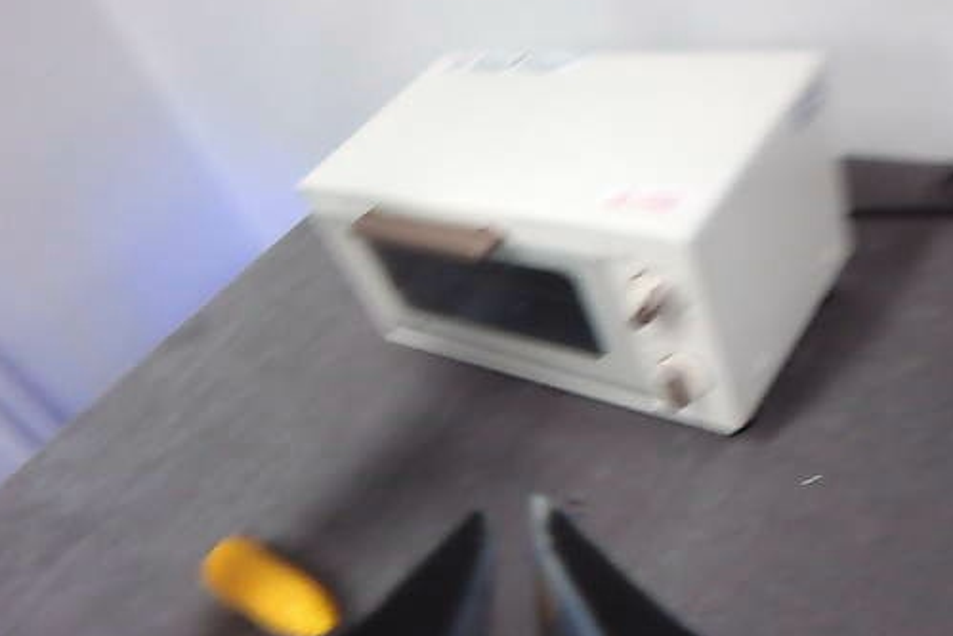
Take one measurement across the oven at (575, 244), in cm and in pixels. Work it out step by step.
True size ≈ 26.5 cm
Edge pixels: (575, 58), (575, 392)
Apparent size = 392 - 58 = 334 px
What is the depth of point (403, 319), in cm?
78.2
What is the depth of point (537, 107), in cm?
65.3
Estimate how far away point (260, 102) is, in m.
1.36
